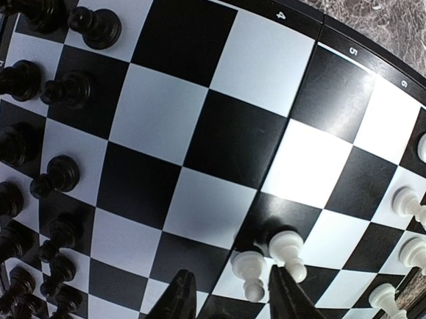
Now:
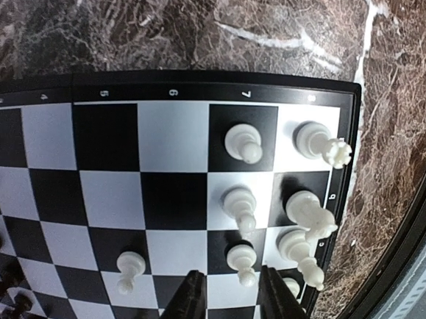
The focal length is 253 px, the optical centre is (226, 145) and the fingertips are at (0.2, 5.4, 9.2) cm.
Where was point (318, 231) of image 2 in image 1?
out of view
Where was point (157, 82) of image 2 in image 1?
[398, 68]
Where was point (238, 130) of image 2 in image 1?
out of view
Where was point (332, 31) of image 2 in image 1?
out of view
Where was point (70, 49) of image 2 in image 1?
out of view
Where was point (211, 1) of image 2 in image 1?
[421, 22]
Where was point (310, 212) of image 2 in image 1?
out of view
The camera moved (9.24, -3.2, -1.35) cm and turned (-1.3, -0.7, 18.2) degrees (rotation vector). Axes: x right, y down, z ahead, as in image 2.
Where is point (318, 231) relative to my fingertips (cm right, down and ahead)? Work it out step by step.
Match in image 1: out of view, so can't triangulate
Depth by eye ≈ 9.9 cm
Right of the camera ≈ 3.9 cm
Down from the camera ≈ 3.7 cm
Offset = (right, down, depth) − fingertips = (3.9, 3.7, 9.9) − (0.2, 5.4, 9.2) = (3.7, -1.7, 0.7) cm
Between the fingers? maybe
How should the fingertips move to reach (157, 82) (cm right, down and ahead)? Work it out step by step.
Match in image 1: (398, 68)
Lens distortion: too large to triangulate
Depth by eye ≈ 10.3 cm
Right of the camera ≈ -3.0 cm
Down from the camera ≈ -2.7 cm
Offset = (right, down, depth) − fingertips = (-3.0, -2.7, 10.3) − (0.2, 5.4, 9.2) = (-3.2, -8.1, 1.1) cm
Between the fingers? no
